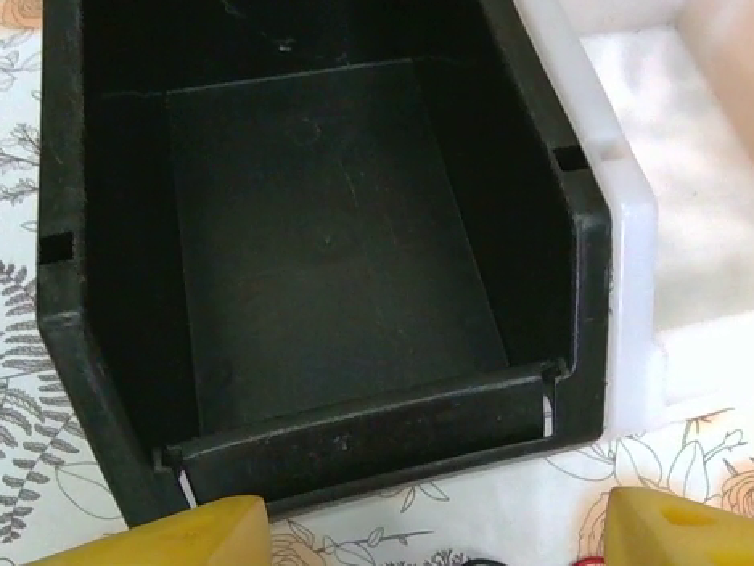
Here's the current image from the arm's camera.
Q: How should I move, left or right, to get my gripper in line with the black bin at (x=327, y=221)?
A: Easy: left.
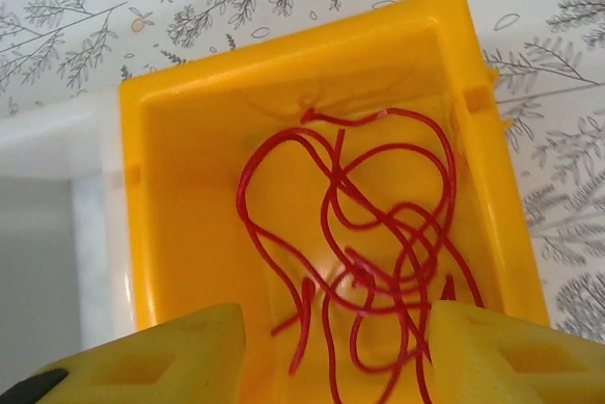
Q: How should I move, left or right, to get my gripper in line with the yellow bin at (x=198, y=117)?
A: Easy: left.
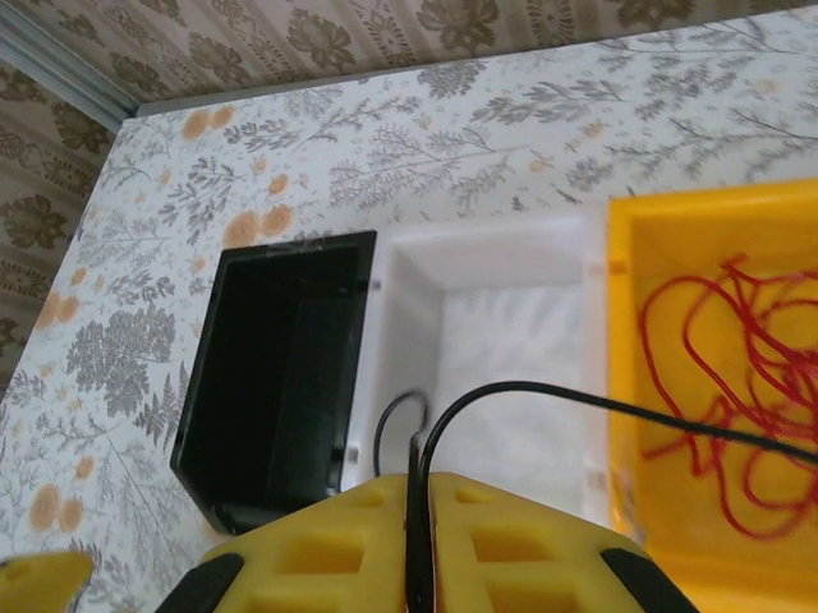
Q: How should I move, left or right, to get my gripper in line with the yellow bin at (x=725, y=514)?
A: Easy: right.
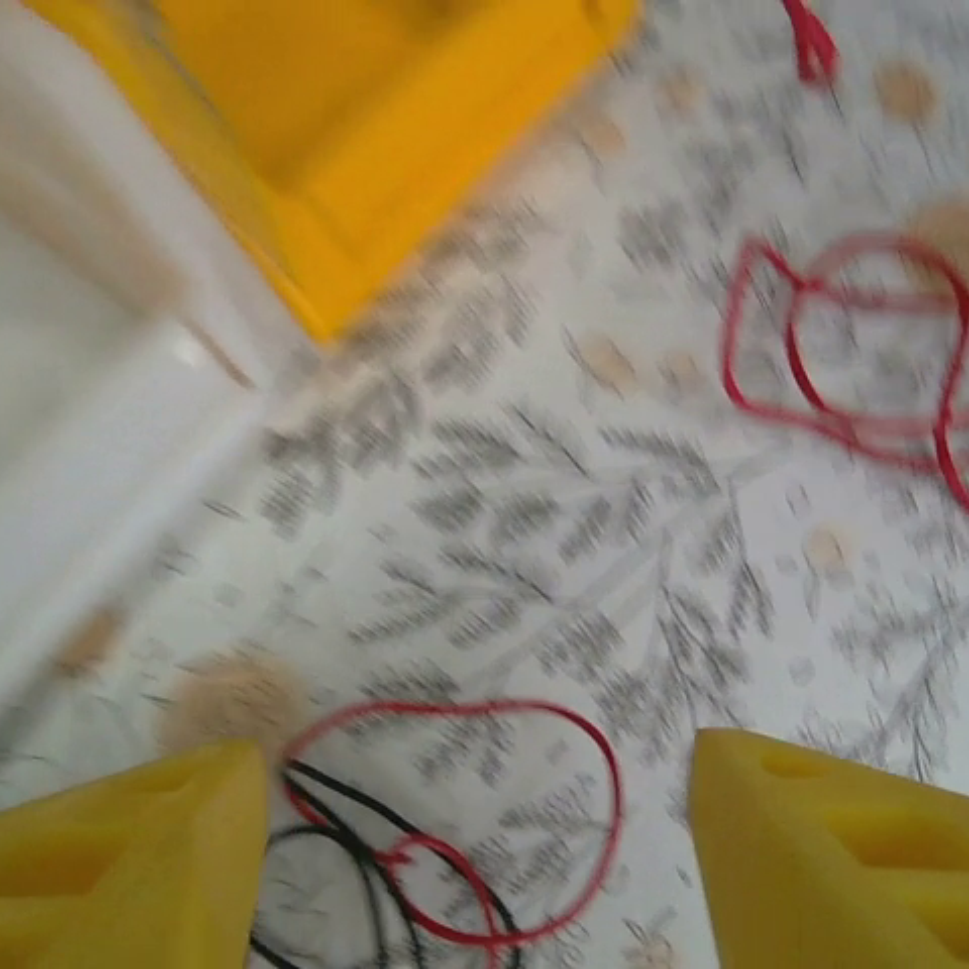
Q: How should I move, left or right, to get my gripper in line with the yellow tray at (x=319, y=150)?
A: Easy: left.
